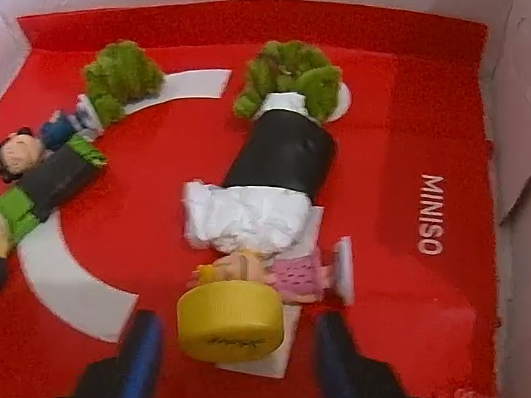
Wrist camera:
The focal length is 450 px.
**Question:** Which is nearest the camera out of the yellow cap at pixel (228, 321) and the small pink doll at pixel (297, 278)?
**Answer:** the yellow cap

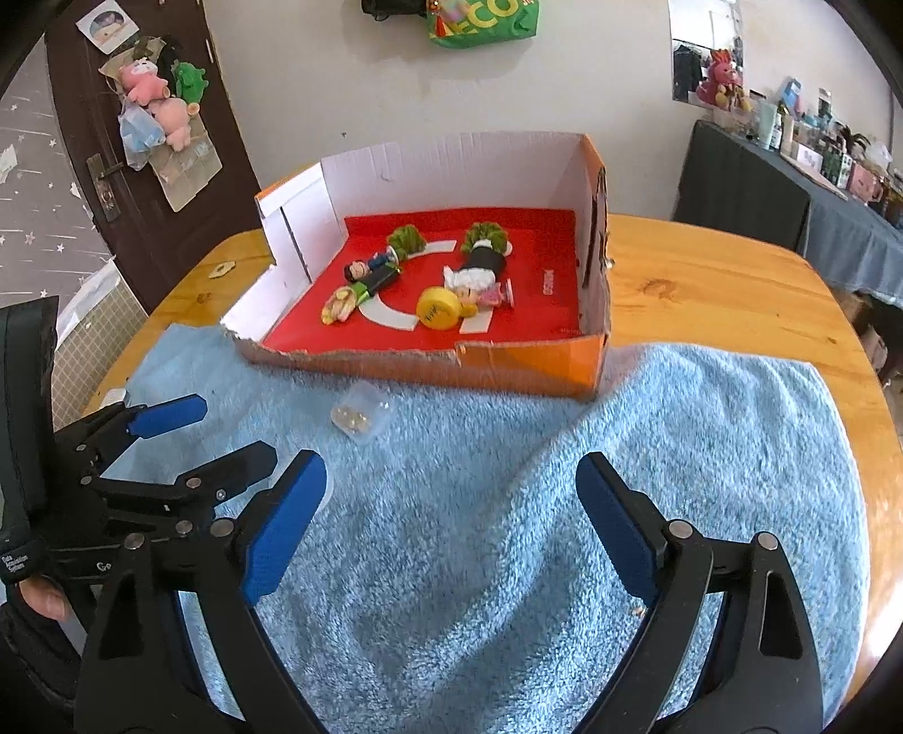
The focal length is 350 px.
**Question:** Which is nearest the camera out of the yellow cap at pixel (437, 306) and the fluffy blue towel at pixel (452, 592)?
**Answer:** the fluffy blue towel

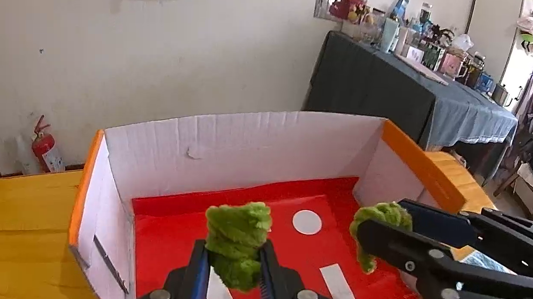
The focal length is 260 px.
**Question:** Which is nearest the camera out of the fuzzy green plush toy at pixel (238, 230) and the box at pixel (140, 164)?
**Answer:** the fuzzy green plush toy

